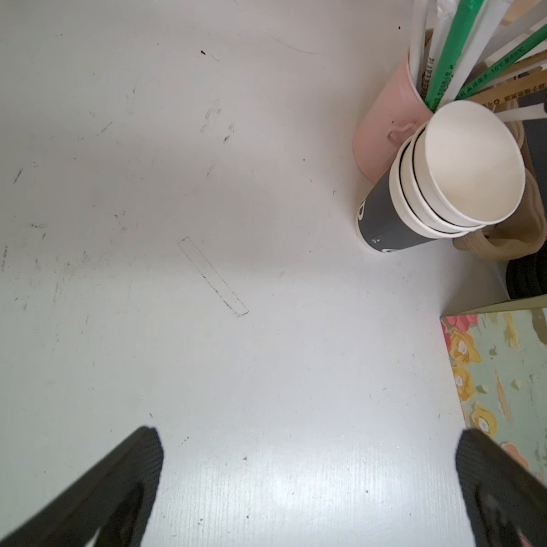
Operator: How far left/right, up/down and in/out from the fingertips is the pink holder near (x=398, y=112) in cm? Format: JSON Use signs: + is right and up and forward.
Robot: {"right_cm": 8.0, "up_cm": 8.5, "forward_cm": 24.5}
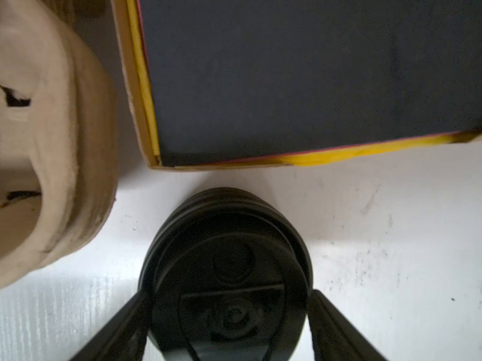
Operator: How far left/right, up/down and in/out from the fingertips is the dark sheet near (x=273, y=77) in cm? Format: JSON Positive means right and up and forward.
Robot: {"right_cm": 2.1, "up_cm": 8.6, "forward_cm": 4.1}
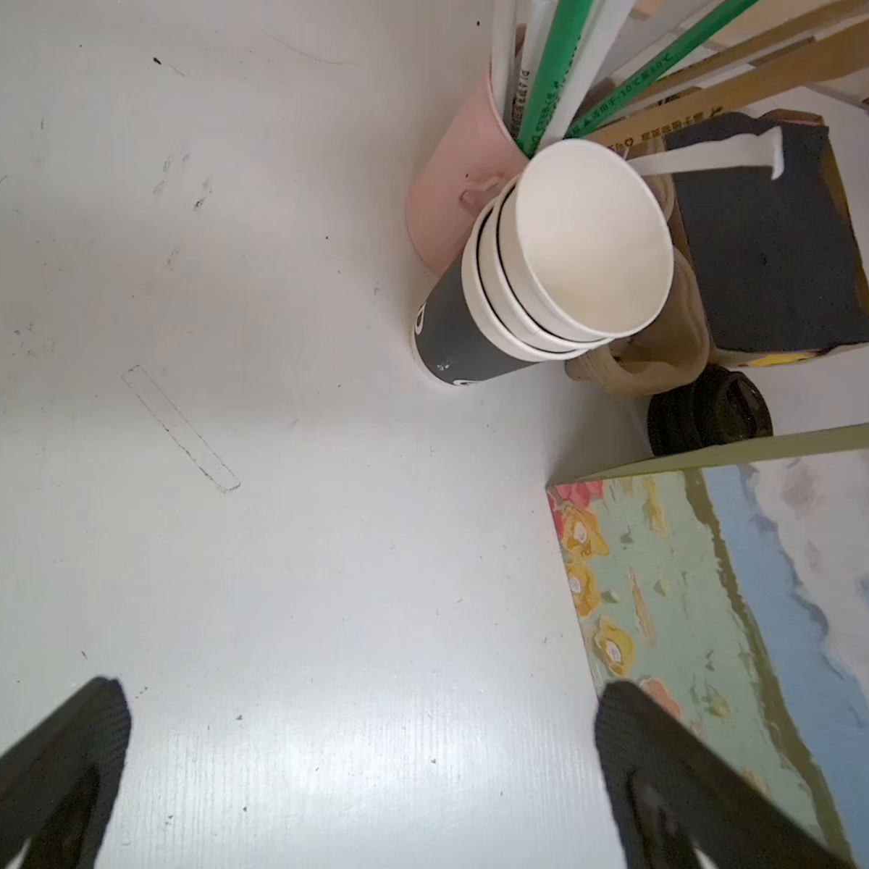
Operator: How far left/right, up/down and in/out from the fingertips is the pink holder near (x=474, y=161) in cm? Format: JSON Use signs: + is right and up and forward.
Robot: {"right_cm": 6.3, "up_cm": 9.3, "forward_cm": 24.7}
